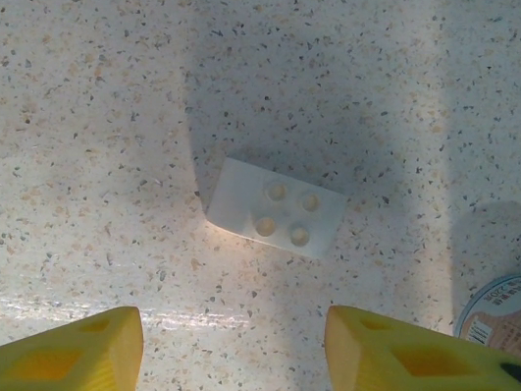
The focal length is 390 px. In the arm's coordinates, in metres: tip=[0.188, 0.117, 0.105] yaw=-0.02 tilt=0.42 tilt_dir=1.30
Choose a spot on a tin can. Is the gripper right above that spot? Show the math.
Tin can: at (499, 319)
Spot straight below the gripper: (210, 244)
Gap right in the picture ≈ 0.141 m
Gap up in the picture ≈ -0.038 m
Picture right, in the arm's axes = (cos(yaw), sin(yaw)) = (cos(-0.02), sin(-0.02)) = (1.000, -0.020)
Picture up, in the arm's axes = (-sin(yaw), cos(yaw)) = (0.020, 1.000)
Move = gap right × picture right + gap up × picture up = 0.141 × (1.000, -0.020) + (-0.038) × (0.020, 1.000) = (0.140, -0.041) m
Goal = tip + move = (0.188, 0.117) + (0.140, -0.041) = (0.328, 0.076) m
Length of the move = √(0.140² + (-0.041)²) = 0.146 m
Lined up (within 0.02 m)? 0.146 ≥ 0.02, so no
